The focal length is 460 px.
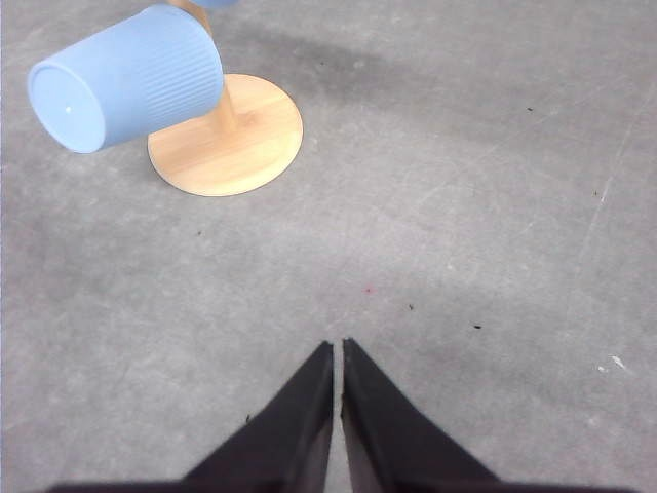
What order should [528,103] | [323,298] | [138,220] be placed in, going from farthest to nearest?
[528,103], [138,220], [323,298]

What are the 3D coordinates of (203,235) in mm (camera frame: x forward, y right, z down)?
(410, -118, -8)

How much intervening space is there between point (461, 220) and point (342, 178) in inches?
4.57

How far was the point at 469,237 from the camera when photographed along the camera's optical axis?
1.327 ft

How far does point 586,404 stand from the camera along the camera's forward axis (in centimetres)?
33.6

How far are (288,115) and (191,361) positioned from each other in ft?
0.82

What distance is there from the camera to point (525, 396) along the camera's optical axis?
0.34m

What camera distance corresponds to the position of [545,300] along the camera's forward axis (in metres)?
0.38

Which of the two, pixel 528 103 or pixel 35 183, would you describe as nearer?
pixel 35 183

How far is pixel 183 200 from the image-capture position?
42.9 cm

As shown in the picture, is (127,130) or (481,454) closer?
(127,130)

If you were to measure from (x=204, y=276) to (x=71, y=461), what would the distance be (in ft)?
0.52

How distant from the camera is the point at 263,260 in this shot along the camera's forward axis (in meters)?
0.40

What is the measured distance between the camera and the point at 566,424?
0.33 m

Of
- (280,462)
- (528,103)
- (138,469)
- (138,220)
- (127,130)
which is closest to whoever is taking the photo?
(280,462)

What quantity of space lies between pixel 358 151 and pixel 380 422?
1.287 feet

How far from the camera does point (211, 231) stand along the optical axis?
41.2 centimetres

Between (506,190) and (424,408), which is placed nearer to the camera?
(424,408)

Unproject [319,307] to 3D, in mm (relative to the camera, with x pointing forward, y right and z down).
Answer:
(375, -14, 51)

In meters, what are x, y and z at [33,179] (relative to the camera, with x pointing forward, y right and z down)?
(0.443, -0.289, -0.063)

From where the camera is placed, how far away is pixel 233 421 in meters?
0.33

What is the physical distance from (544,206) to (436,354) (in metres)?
0.17

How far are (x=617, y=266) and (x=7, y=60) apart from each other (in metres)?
0.67
